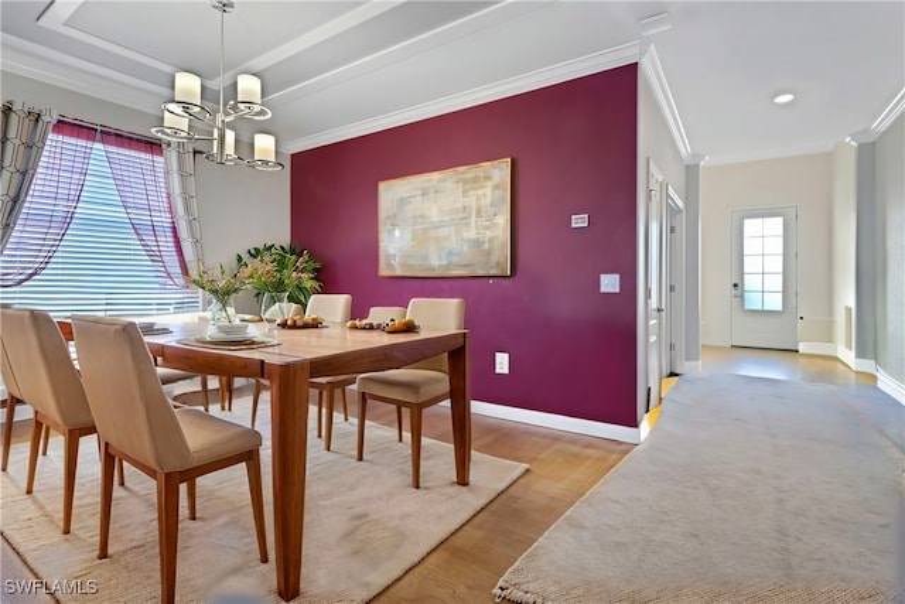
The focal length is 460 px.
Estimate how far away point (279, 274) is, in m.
1.960
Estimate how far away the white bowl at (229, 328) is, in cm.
180.3
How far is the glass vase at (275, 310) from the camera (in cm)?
214.6
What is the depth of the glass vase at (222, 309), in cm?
186.7
